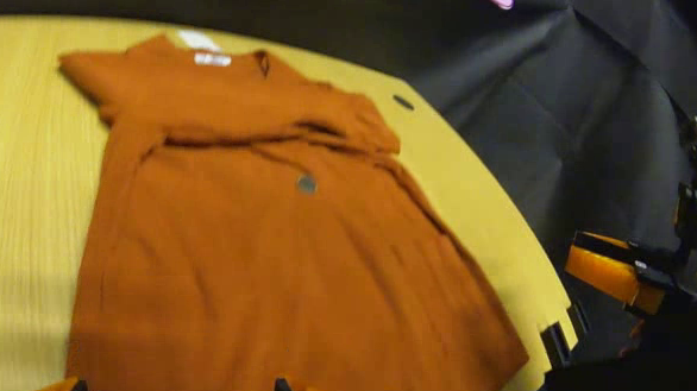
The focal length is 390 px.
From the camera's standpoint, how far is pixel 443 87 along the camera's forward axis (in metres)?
1.014

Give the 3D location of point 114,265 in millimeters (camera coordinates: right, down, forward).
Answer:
(-140, 48, 195)

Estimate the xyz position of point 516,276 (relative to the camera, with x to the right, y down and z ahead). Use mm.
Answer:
(262, 119, 520)

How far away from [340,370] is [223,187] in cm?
18.7

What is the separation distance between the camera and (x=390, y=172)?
485 mm

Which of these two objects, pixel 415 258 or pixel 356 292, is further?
pixel 415 258

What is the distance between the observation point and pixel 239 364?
19.7cm

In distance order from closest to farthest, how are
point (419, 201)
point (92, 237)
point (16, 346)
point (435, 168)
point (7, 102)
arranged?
point (16, 346)
point (92, 237)
point (7, 102)
point (419, 201)
point (435, 168)

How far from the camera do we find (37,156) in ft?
0.727

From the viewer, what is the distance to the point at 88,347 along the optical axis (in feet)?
0.493

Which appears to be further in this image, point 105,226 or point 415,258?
point 415,258

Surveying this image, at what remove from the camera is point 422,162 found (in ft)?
1.978

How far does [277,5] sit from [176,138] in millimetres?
454

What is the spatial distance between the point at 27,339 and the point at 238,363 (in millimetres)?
125

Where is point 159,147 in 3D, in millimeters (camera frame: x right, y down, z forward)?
(-156, -49, 292)

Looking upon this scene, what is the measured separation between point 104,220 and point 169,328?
9.7 centimetres

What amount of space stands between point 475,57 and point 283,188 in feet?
2.802

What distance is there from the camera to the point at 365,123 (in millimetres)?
521

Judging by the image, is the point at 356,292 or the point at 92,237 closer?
the point at 92,237

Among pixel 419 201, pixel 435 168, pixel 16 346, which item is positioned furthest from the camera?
pixel 435 168

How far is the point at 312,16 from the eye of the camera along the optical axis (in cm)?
65.0

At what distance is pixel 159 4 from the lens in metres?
0.508

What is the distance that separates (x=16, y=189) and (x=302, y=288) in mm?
228
